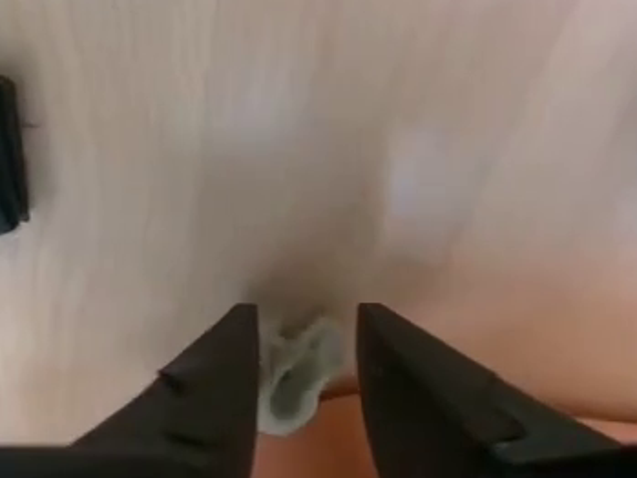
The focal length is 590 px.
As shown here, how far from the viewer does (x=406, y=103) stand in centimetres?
9.0

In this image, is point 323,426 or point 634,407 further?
point 634,407

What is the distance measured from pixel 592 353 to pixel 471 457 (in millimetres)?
92

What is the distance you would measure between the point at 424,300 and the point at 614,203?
0.038m

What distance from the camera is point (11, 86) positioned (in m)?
0.076

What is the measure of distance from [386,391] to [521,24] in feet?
0.181

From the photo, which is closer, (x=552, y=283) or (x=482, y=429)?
(x=482, y=429)

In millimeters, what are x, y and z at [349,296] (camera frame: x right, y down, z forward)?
(6, 11, 117)

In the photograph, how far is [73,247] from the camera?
0.320ft

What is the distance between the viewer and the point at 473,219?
10.9 cm

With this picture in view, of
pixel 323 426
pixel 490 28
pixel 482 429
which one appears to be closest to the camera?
pixel 482 429

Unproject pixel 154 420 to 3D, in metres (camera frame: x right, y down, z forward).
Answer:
(-0.018, 0.019, 0.062)

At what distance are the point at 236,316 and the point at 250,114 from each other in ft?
0.109

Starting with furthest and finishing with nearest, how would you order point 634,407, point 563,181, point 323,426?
1. point 634,407
2. point 323,426
3. point 563,181

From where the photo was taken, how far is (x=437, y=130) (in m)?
0.094

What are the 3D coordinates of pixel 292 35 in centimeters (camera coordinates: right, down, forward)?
(-0.4, -2.8, 8.0)

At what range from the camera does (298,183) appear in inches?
3.81

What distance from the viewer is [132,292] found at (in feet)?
0.351

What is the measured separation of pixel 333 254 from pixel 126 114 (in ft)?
0.147

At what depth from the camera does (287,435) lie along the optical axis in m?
0.121

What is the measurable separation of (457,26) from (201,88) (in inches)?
1.44

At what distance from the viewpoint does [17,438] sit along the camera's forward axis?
132 millimetres
